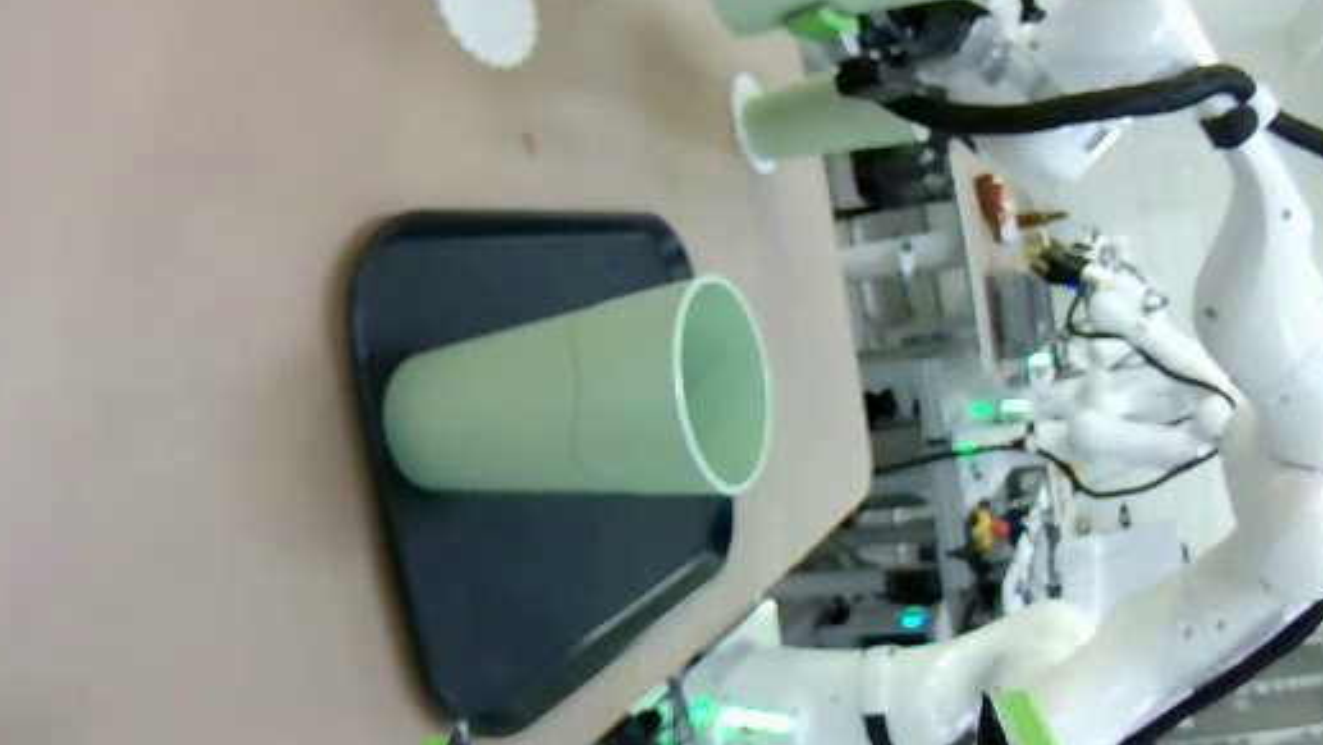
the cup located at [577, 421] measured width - 0.073m
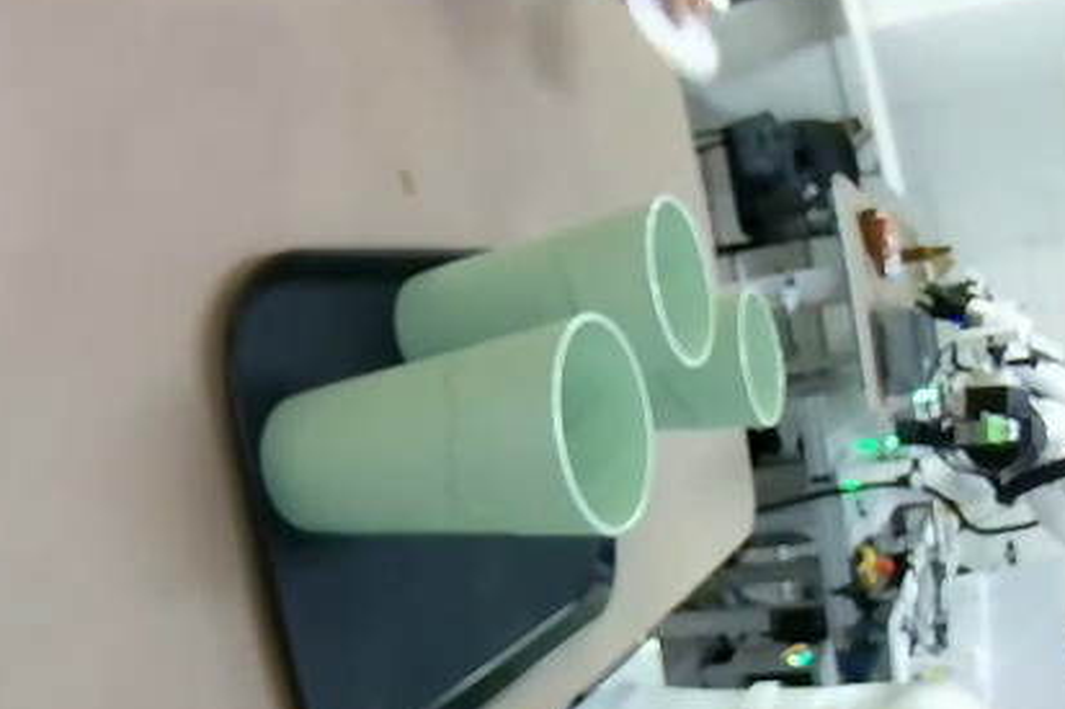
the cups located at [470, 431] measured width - 0.073m
